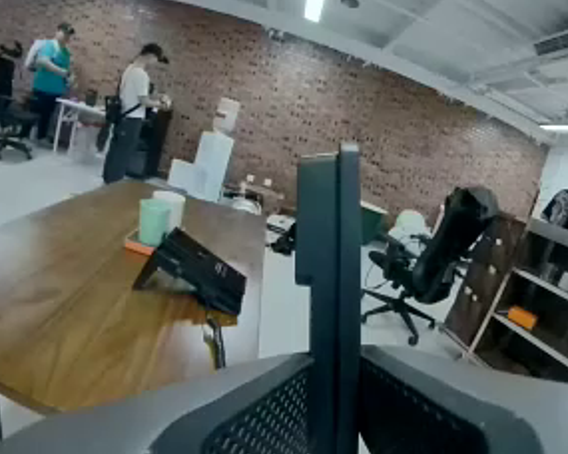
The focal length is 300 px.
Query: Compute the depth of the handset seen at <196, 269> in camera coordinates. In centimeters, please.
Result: 52.3 centimeters
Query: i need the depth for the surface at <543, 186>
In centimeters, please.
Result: 375.8 centimeters
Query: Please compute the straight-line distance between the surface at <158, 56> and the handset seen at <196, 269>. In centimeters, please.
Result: 266.6 centimeters
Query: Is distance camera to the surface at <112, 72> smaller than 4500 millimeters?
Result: yep
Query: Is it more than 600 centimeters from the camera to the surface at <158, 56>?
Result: nope
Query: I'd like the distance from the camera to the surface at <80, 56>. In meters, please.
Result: 3.250 meters
